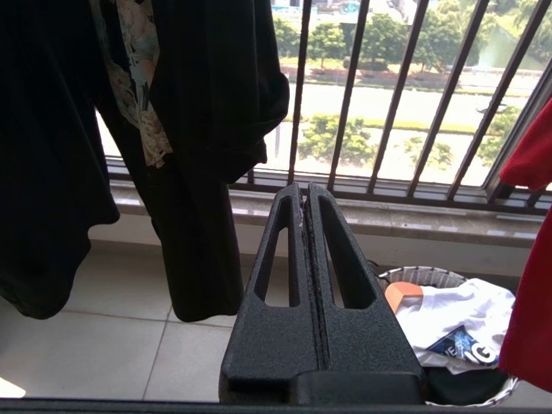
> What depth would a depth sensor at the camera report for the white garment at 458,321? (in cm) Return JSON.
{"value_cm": 86.7}
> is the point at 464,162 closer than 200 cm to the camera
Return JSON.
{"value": true}
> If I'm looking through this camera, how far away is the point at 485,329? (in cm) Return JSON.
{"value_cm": 84.6}
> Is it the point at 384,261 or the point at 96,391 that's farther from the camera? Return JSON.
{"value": "point at 384,261"}
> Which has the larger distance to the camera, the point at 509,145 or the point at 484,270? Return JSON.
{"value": "point at 484,270"}
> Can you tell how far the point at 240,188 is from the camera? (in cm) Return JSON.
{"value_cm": 125.9}
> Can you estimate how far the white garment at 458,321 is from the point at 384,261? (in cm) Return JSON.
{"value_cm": 47.2}
